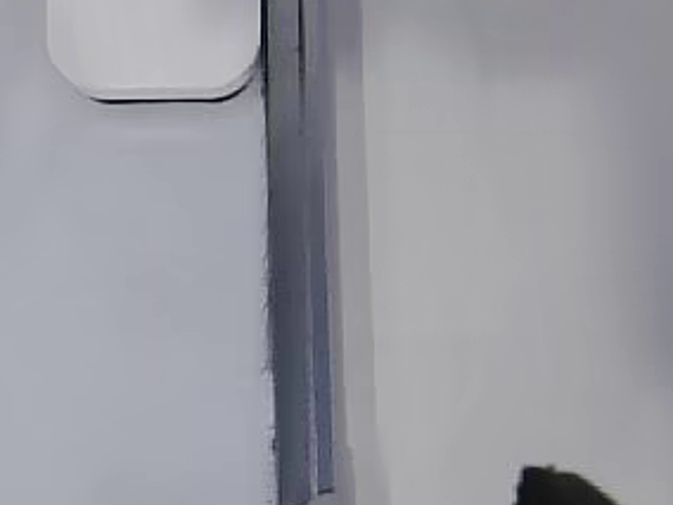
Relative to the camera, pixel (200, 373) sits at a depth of 33.4 cm.
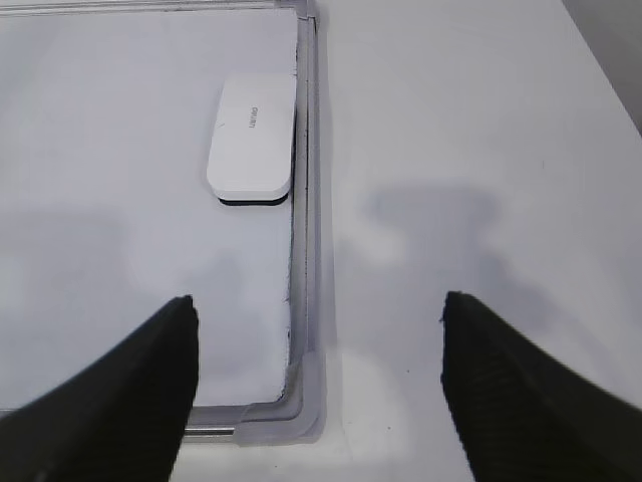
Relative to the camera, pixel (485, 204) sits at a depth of 38.0 cm.
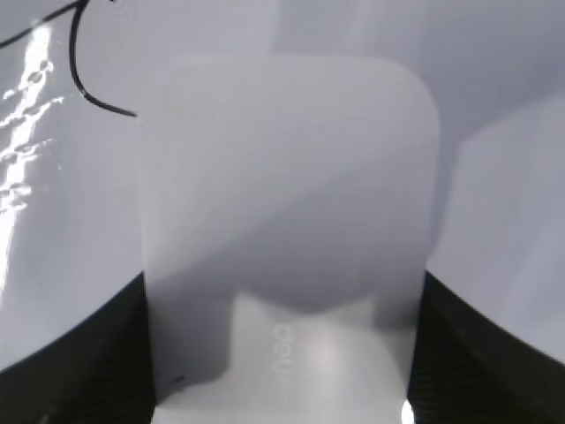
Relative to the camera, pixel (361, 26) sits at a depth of 16.4 cm.
